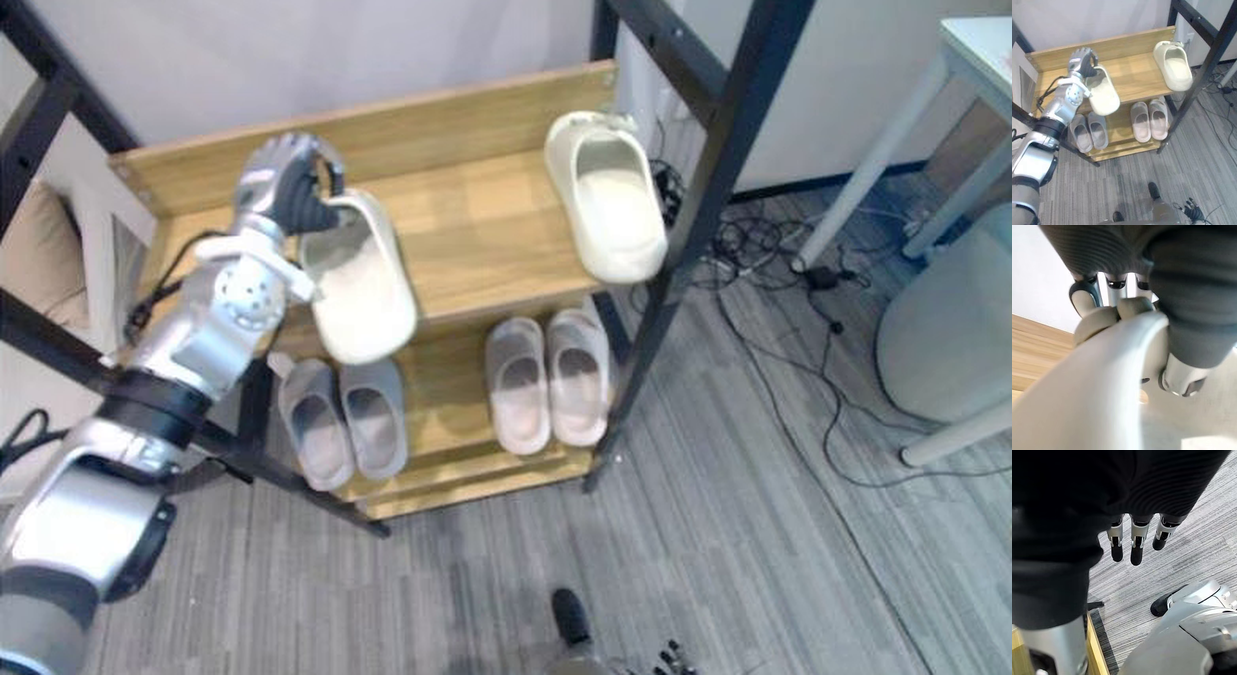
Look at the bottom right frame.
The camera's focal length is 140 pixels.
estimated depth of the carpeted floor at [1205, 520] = 0.527 metres
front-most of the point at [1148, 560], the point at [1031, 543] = the point at [1031, 543]
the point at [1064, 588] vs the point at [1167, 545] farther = the point at [1167, 545]
